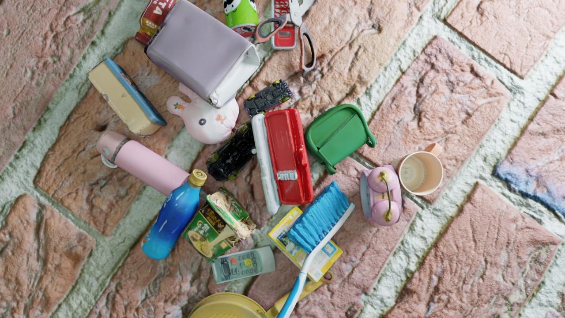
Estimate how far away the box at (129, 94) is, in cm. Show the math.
Opposite edges: (97, 64), (154, 132)
Actual size: about 18.6 cm
Apparent size = sqrt((154 - 97)^2 + (132 - 64)^2) = 89 px
Focal length: about 410 px
Depth = focal length * actual size / apparent size = 410 * 18.6 / 89 = 85.7 cm
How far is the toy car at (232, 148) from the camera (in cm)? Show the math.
Opposite edges: (208, 173), (252, 128)
Actual size: about 13.2 cm
Apparent size = sqrt((252 - 208)^2 + (173 - 128)^2) = 63 px
Depth = focal length * actual size / apparent size = 410 * 13.2 / 63 = 85.9 cm
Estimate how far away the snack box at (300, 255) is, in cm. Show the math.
Opposite edges: (280, 220), (329, 268)
Actual size: about 14.2 cm
Apparent size = sqrt((329 - 280)^2 + (268 - 220)^2) = 69 px
Depth = focal length * actual size / apparent size = 410 * 14.2 / 69 = 84.4 cm
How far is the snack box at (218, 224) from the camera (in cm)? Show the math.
Opposite edges: (193, 247), (240, 204)
Actual size: about 13.1 cm
Apparent size = sqrt((240 - 193)^2 + (247 - 204)^2) = 64 px
Depth = focal length * actual size / apparent size = 410 * 13.1 / 64 = 83.9 cm
